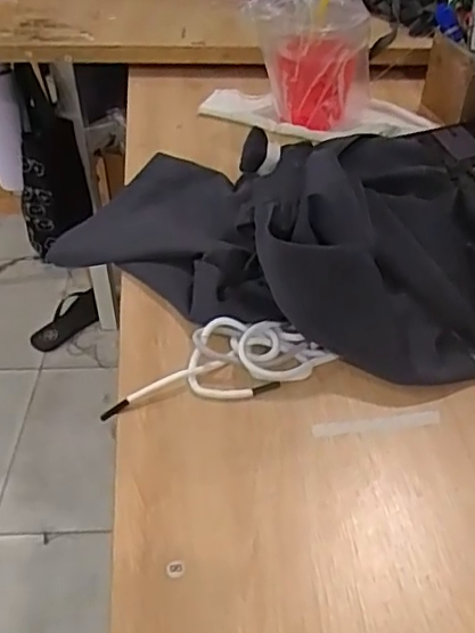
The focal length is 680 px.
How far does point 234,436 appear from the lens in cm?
51.5

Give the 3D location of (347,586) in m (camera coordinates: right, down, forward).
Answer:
(0.068, 0.166, 0.429)

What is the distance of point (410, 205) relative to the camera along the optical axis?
57.7cm

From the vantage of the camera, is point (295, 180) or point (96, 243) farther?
point (96, 243)

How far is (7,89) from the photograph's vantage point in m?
1.216

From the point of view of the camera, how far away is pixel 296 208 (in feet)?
1.767

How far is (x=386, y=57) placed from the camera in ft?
3.038

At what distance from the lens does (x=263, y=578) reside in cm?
43.2

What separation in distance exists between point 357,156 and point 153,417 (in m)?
0.297

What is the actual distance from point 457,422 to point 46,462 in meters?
1.104

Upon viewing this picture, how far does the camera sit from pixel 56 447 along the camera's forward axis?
1464mm

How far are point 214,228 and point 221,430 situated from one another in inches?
9.01

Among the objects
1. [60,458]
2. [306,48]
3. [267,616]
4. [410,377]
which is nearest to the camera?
[267,616]

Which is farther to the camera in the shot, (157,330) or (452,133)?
(452,133)

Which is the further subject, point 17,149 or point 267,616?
point 17,149

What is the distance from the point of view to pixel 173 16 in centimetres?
99.3

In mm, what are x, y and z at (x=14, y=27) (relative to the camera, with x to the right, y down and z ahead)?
(-336, -436, 1025)

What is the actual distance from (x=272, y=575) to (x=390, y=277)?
0.265 metres

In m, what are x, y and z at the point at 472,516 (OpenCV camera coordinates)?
(0.156, 0.133, 0.455)

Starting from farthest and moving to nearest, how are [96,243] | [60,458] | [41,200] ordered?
[60,458] → [41,200] → [96,243]

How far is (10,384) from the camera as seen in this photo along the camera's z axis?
5.193 feet

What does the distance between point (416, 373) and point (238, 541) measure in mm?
189

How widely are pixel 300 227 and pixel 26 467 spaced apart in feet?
3.579
